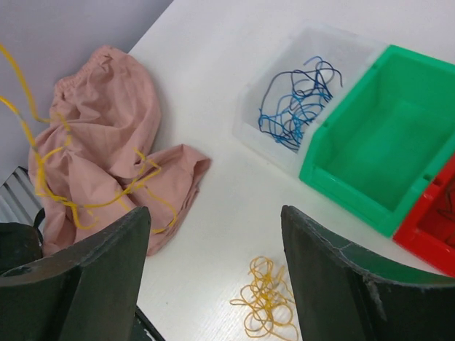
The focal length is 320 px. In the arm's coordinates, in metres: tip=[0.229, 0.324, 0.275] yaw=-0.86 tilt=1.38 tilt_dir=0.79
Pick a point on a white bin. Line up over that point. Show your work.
White bin: pixel (346, 49)
Where the gripper would land: (302, 287)
Offset right in the image ≈ 0.100 m
Offset up in the image ≈ 0.276 m
Image right, in the arm's axes = (cos(yaw), sin(yaw)) = (cos(-0.86), sin(-0.86)) = (0.652, -0.758)
Image up, in the arm's axes = (-sin(yaw), cos(yaw)) = (0.758, 0.652)
Move = offset right × image right + offset up × image up = 0.100 × (0.652, -0.758) + 0.276 × (0.758, 0.652) = (0.274, 0.104) m
New position = tip + move = (0.229, 0.324) + (0.274, 0.104) = (0.503, 0.428) m
Distance to move = √(0.274² + 0.104²) = 0.293 m
Lined up to begin with (within 0.02 m)? 0.293 ≥ 0.02, so no
